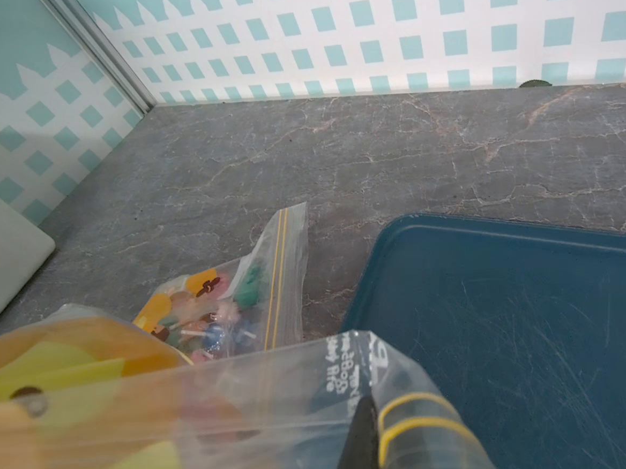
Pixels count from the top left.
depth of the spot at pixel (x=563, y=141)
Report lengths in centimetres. 33.1 centimetres
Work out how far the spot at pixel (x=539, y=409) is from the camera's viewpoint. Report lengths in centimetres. 21.4 centimetres
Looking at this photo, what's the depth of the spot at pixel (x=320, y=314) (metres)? 0.332 metres
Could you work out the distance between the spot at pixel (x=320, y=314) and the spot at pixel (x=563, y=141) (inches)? 11.7 inches
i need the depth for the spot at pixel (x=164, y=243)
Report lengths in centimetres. 49.3 centimetres
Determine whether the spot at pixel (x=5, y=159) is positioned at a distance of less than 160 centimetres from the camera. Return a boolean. true
